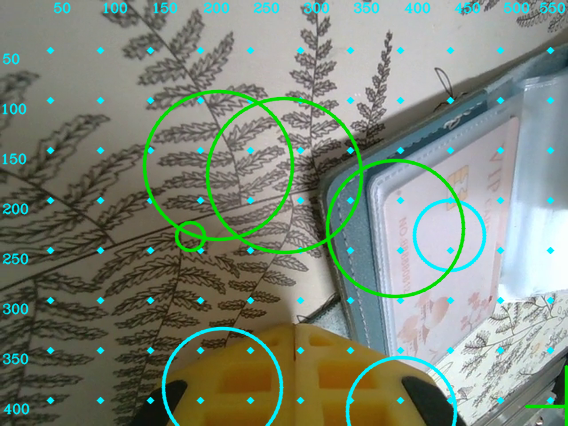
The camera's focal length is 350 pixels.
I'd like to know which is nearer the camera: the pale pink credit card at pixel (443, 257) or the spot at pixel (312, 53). The spot at pixel (312, 53)
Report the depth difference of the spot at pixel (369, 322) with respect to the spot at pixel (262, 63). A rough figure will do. Approx. 4 cm
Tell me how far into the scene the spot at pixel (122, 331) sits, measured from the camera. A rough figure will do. Approx. 7 cm
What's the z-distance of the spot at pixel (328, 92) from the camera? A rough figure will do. Approx. 7 cm
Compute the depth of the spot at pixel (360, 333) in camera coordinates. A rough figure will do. Approx. 10 cm
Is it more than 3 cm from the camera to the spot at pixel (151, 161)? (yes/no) Yes
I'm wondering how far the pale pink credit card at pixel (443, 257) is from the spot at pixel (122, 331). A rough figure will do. Approx. 9 cm
